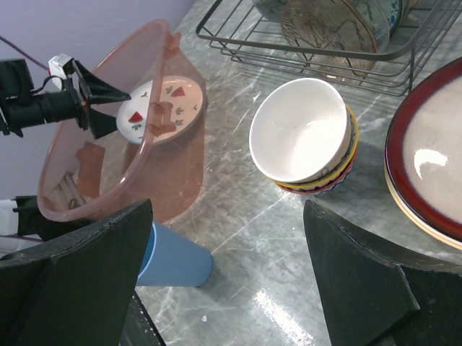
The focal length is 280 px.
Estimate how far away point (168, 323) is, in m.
0.43
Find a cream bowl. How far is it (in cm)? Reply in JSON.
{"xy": [300, 133], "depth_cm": 35.6}
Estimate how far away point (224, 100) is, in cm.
59.4
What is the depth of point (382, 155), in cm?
35.9
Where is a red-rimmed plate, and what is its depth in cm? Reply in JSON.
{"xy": [424, 137], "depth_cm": 31.0}
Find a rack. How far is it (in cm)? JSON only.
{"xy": [234, 28], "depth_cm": 68.9}
